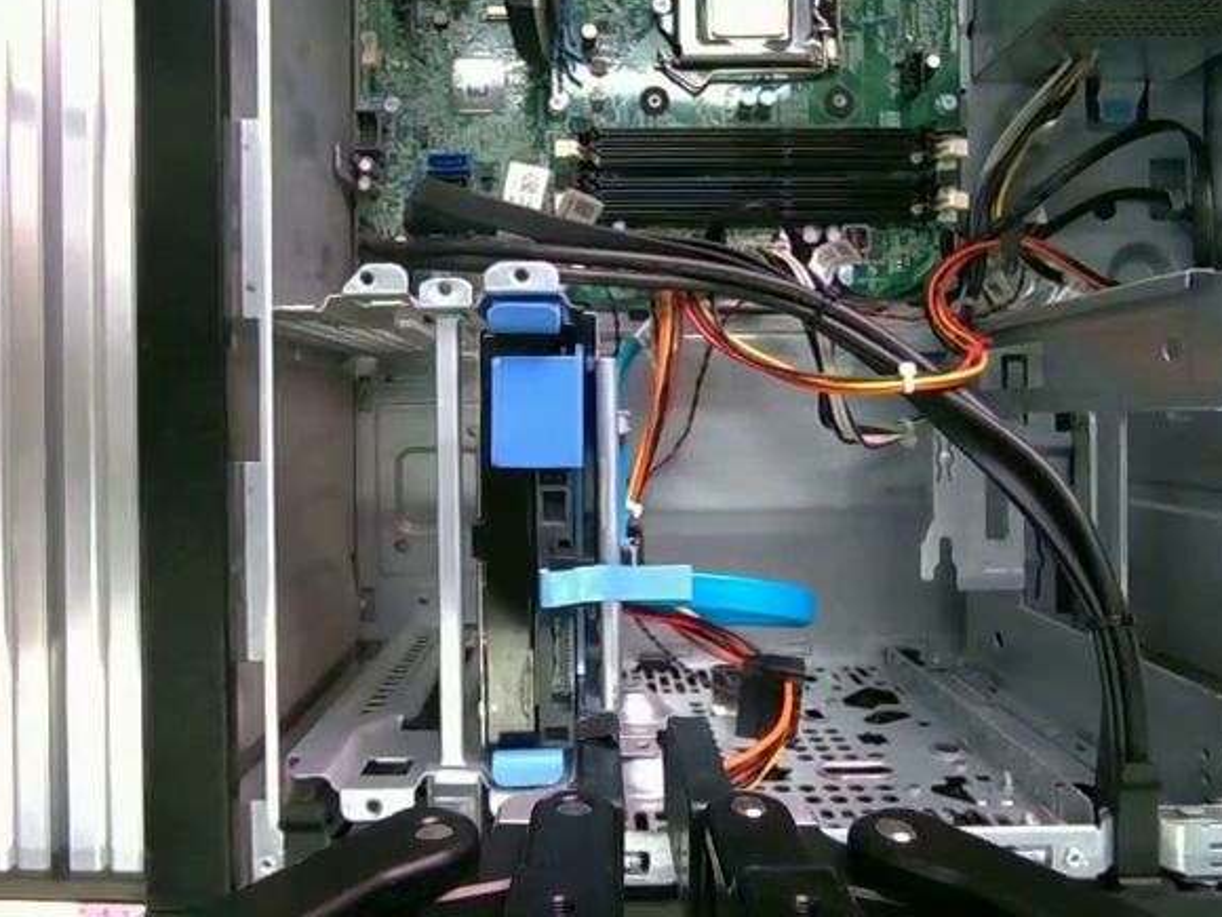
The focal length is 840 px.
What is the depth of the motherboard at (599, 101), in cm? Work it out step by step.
Physical size ≈ 24.2 cm
Edges: (357, 101), (959, 101)
Size in pixels = 959 - 357 = 602 px
Distance = focal length · physical size / size in pixels = 840 · 24.2 / 602 = 33.8 cm
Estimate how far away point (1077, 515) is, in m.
0.23
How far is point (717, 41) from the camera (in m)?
0.33
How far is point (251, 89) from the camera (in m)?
0.18
